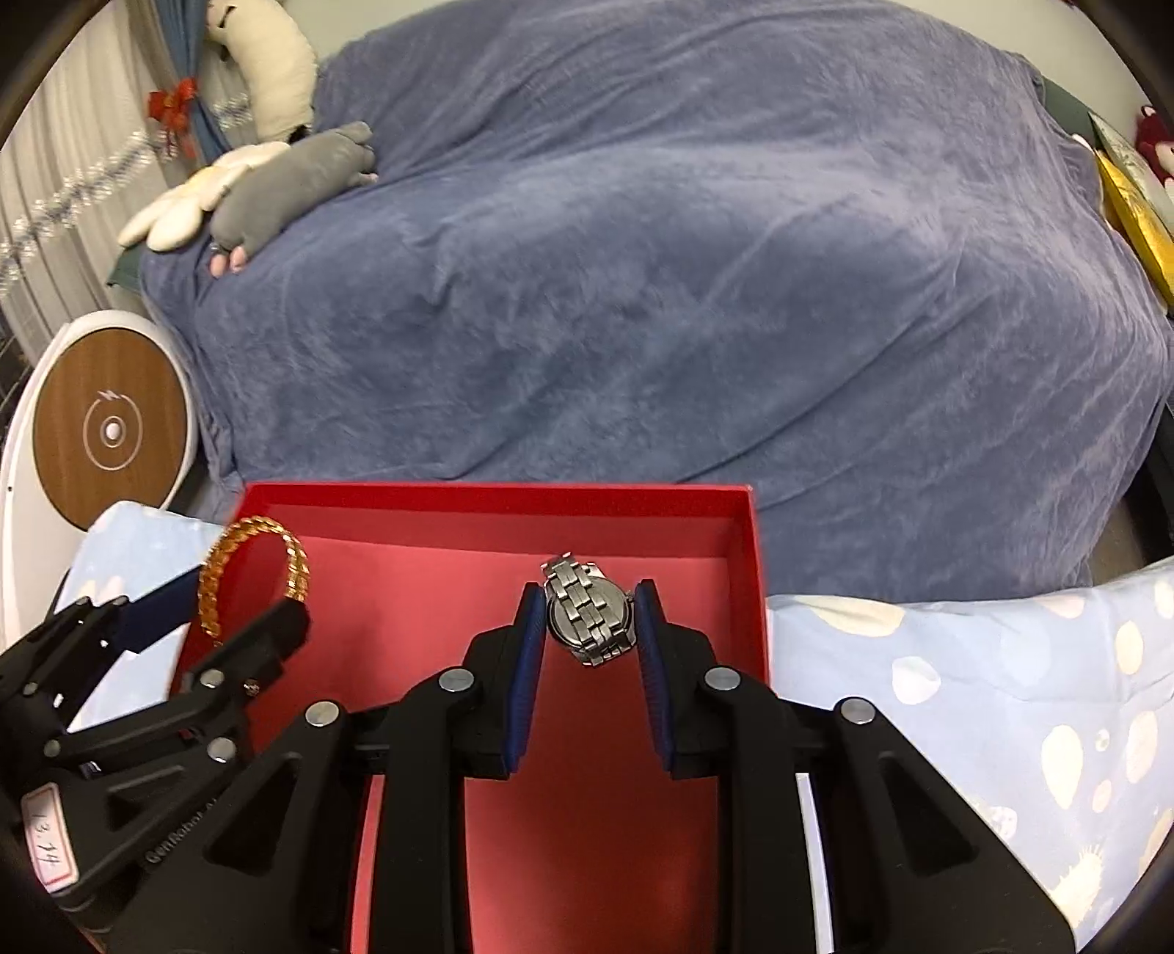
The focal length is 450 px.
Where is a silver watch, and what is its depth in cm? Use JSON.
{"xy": [588, 610], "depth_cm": 12.3}
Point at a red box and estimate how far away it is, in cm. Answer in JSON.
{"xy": [593, 853], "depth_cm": 12.0}
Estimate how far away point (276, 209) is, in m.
0.645
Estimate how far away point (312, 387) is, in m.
0.718
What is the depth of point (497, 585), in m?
0.194
